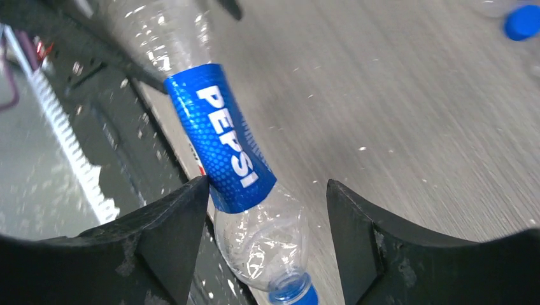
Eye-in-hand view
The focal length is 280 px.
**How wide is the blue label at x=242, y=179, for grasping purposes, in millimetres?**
around 30 millimetres

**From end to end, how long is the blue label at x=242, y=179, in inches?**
around 3.0 inches

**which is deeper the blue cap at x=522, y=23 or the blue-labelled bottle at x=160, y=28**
the blue cap

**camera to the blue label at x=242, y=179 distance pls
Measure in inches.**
around 5.6 inches

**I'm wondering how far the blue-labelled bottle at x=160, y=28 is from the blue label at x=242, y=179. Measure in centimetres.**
around 8.5 centimetres

